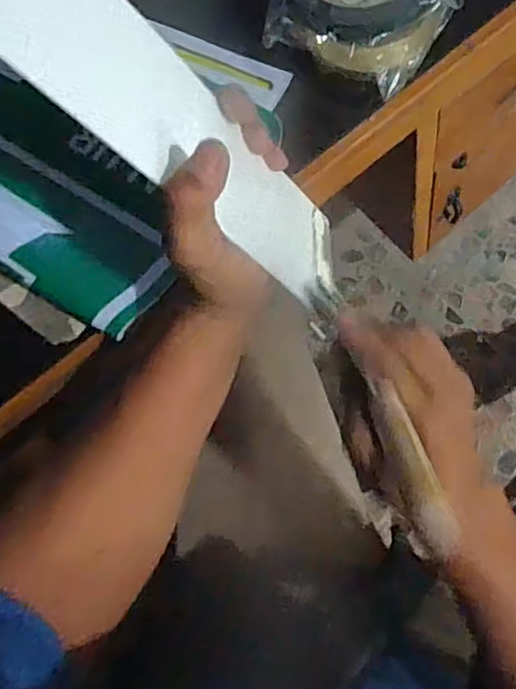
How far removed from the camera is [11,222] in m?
0.437

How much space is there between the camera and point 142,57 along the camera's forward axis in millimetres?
313

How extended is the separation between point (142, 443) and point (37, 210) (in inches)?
7.30

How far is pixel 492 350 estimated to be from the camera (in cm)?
107.6

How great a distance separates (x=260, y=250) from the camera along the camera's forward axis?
33.9cm

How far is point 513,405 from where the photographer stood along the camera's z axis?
104.7 cm

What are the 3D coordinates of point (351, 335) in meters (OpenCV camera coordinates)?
(0.060, -0.008, 0.353)

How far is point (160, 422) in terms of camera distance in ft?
1.241

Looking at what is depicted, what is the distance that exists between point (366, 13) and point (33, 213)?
274 millimetres

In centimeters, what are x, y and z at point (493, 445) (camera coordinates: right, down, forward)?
(44.0, 17.9, 105.7)

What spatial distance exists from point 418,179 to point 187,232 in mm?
379

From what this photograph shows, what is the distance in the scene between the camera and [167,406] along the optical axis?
375 mm

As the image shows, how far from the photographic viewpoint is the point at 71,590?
1.265ft

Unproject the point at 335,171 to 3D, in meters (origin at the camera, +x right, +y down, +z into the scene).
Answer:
(0.062, -0.138, 0.439)

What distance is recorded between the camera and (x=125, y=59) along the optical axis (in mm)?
303
